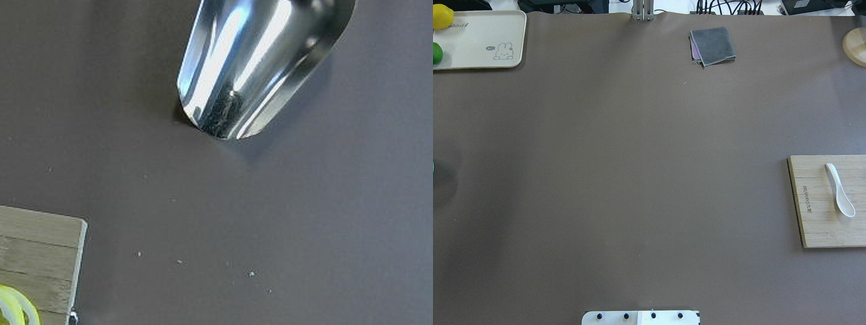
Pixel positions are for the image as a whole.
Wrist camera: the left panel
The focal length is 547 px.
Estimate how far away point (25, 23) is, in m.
0.393
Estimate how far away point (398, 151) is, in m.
0.394
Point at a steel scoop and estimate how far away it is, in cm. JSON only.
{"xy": [262, 40], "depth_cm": 37.2}
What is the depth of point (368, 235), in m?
0.390
